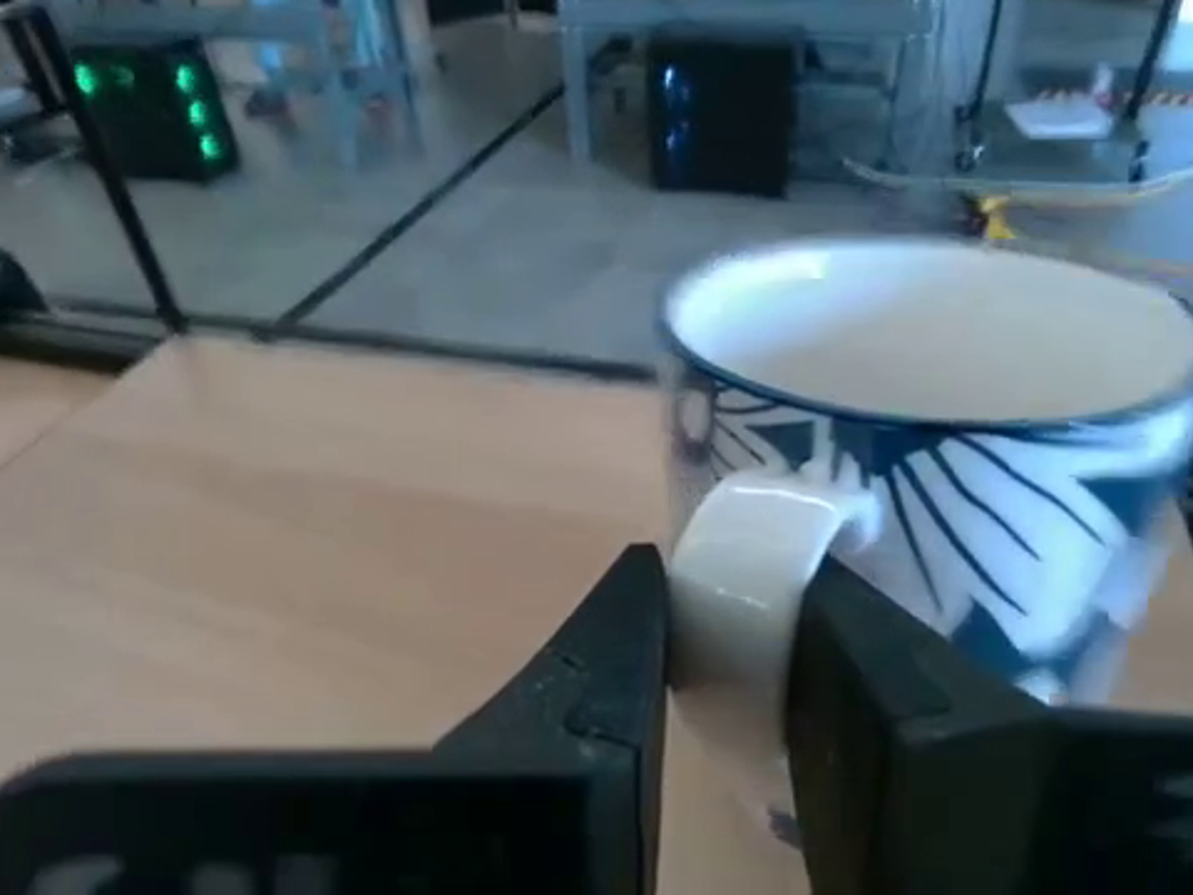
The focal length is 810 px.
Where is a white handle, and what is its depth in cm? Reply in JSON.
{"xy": [766, 525], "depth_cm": 9.2}
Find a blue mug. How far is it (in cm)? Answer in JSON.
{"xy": [893, 458], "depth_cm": 10.1}
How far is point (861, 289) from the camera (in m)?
0.154
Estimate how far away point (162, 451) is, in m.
0.310
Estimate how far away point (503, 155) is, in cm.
314.8
